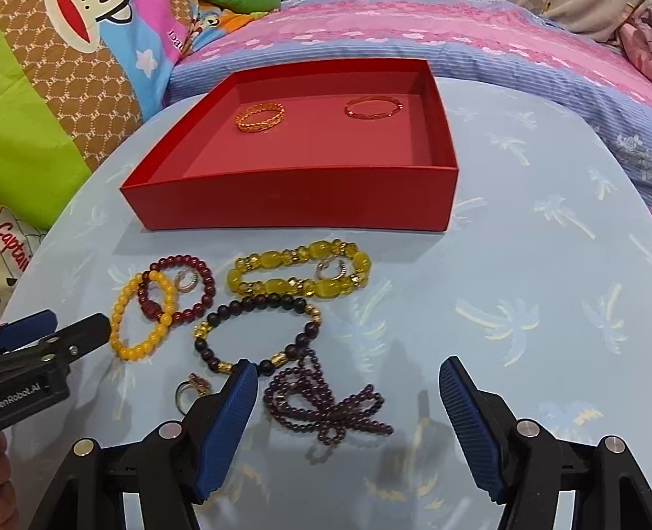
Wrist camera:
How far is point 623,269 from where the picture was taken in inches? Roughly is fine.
roughly 6 inches
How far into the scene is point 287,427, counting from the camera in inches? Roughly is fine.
roughly 6 inches
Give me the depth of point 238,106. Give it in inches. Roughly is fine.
roughly 15 inches
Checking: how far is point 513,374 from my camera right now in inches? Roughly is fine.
roughly 5 inches
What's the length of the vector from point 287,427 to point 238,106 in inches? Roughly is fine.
roughly 15 inches
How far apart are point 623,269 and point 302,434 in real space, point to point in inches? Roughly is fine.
roughly 9 inches
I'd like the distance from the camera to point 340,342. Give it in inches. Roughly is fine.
roughly 7 inches
